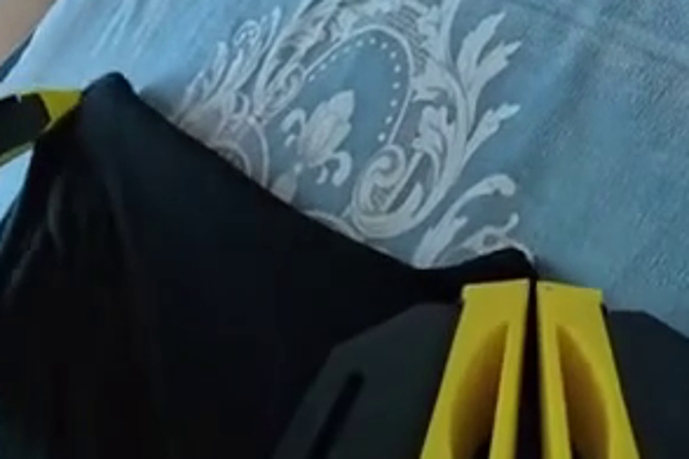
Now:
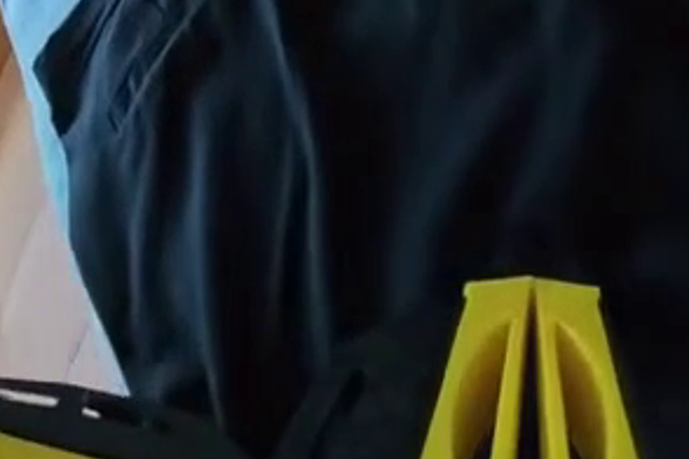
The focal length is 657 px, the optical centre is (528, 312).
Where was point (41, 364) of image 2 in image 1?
out of view
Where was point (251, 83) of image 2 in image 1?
[125, 374]
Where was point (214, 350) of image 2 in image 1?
out of view
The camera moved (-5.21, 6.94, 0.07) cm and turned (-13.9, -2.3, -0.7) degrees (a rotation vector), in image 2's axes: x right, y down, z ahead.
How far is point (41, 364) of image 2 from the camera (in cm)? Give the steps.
Match in image 1: out of view, so can't triangulate
Estimated depth ≈ 175.9 cm
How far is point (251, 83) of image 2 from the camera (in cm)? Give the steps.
Match in image 1: (125, 374)
Lens distortion: too large to triangulate
Estimated depth ≈ 29.7 cm
